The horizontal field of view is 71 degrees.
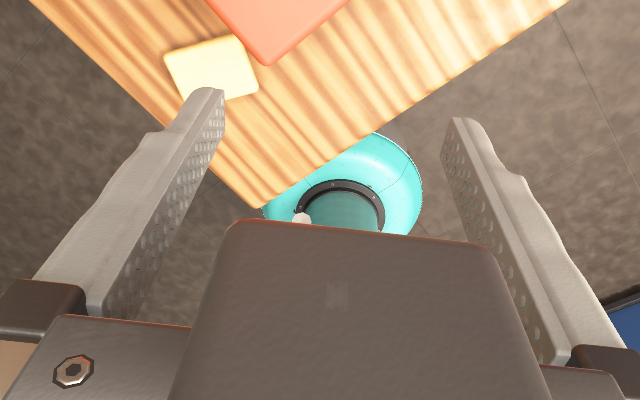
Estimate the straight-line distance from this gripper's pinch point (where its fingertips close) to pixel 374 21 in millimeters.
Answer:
285

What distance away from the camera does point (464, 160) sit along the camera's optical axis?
142 mm

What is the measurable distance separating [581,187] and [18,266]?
196.1 centimetres

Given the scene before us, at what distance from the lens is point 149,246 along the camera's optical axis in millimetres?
100

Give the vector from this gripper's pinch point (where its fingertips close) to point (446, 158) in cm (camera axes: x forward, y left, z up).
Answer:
(-0.5, -3.9, -1.3)

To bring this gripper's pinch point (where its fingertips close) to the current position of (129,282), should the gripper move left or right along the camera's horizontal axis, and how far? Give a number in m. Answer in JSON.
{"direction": "left", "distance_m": 0.044}

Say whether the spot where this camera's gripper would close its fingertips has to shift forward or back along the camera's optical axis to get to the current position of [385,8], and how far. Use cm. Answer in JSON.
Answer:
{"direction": "forward", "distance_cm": 24.0}

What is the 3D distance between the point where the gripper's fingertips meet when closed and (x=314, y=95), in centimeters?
30.1

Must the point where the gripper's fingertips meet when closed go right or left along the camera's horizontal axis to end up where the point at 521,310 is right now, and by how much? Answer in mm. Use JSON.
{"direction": "right", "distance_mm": 37}

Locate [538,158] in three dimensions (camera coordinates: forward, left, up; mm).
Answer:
(1318, -639, 121)

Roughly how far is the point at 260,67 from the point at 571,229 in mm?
1361

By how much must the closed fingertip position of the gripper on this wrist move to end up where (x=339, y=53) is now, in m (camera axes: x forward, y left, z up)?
(0.265, -0.013, 0.112)

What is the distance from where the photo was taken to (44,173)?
4.688ft

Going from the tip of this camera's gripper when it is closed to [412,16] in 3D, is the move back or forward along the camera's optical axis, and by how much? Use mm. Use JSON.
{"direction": "forward", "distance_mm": 243}

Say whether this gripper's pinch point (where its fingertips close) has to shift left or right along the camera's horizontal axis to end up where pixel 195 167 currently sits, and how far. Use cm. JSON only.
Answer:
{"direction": "left", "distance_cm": 4.2}

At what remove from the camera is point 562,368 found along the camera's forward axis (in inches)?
2.57

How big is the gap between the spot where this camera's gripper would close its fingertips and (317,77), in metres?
0.295

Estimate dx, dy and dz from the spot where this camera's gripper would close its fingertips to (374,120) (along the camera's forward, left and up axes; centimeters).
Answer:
(30.3, -5.1, 5.5)

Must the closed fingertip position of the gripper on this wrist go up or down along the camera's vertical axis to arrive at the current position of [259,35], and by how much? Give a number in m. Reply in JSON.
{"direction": "up", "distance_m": 0.087}

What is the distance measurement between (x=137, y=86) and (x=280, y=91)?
0.146m
